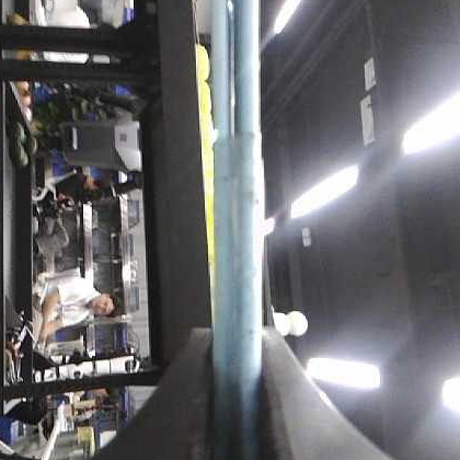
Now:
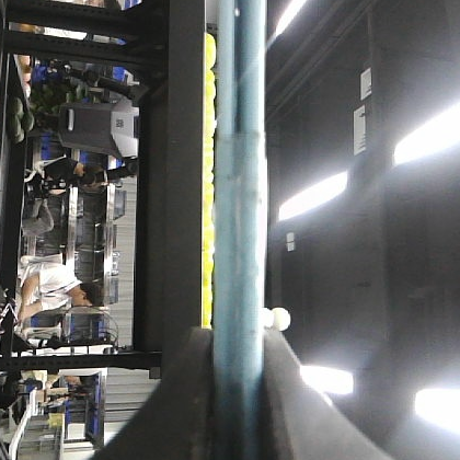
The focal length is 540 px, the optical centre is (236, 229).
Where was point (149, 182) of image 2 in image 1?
[154, 191]
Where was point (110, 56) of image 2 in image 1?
[105, 75]
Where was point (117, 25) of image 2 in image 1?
[110, 44]
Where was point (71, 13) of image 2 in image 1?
[63, 37]
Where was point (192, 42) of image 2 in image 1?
[183, 54]
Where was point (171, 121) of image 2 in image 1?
[168, 136]
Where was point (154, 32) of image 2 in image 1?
[147, 46]
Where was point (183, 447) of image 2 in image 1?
on the gripper
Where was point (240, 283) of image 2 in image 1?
moved
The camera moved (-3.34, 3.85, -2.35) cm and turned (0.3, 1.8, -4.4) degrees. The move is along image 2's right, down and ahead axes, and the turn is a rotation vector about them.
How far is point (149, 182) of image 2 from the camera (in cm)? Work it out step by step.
In image 1: (154, 191)
Lens distortion: small
Corrected for the turn = (154, 191) rotated by (-0.3, -1.8, 4.4) degrees = (140, 187)
Disparity in x = 140 - 149 = -9 px, too small to triangulate
Depth by eye ~ 213.0 cm
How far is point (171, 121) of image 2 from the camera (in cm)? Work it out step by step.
In image 1: (168, 136)
Lens distortion: small
Corrected for the turn = (168, 136) rotated by (-0.3, -1.8, 4.4) degrees = (158, 133)
Disparity in x = 158 - 171 = -13 px
Pixels from centre = 158 - 236 = -78 px
Depth = (focal length * move right - pixels from centre * move ahead) / disparity = (540 * (-3.34) - (-78) * (-2.35)) / (-13) = (-1803.6 - 183.3) / (-13) = -1986.9 / (-13) = 152.8 cm
